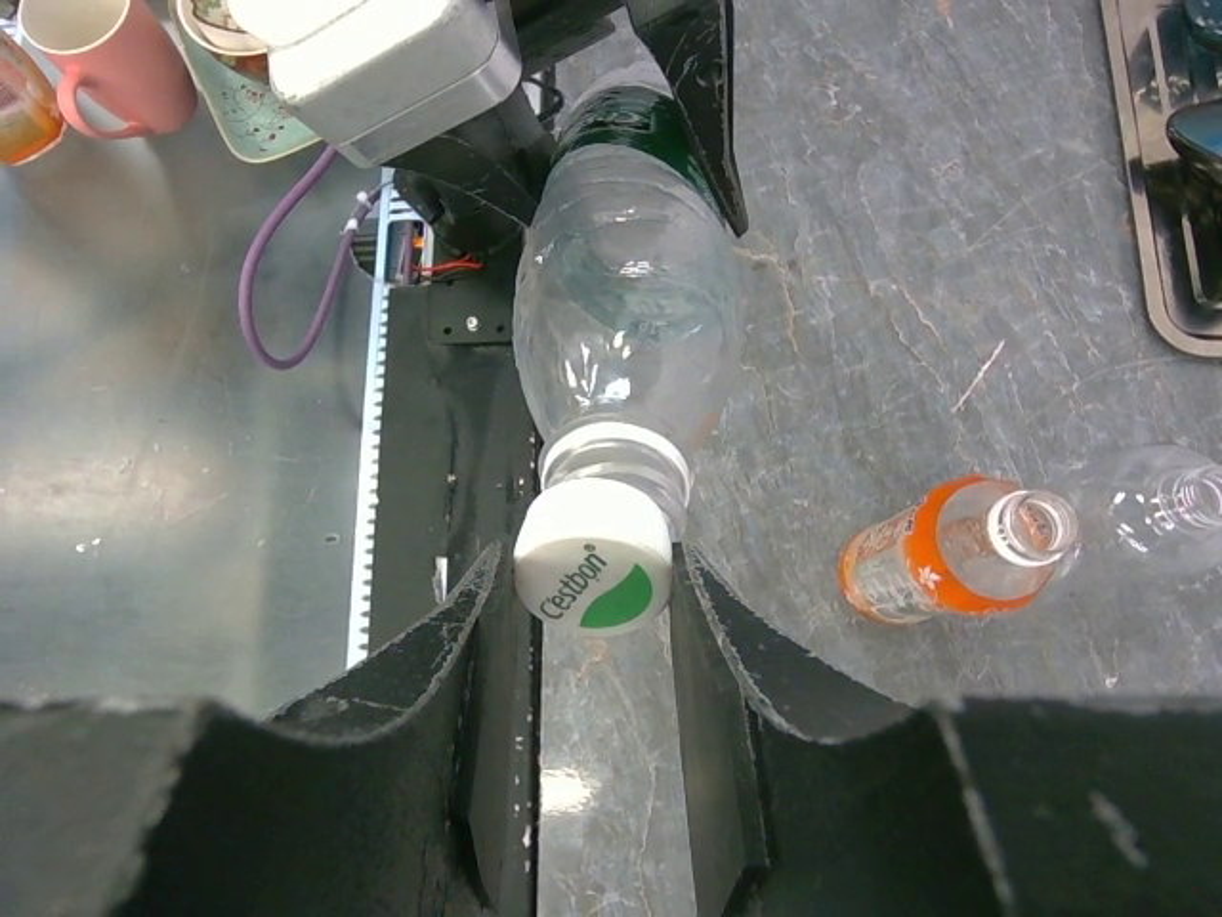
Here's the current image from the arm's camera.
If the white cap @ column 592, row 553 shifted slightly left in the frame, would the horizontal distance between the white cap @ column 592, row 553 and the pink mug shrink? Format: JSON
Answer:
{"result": "yes"}
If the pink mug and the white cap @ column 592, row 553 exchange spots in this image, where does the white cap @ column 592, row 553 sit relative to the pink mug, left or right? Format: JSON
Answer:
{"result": "left"}
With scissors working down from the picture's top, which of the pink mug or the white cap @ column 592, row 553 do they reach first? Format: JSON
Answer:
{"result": "the pink mug"}
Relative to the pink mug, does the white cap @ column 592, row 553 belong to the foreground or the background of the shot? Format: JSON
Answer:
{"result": "the foreground"}
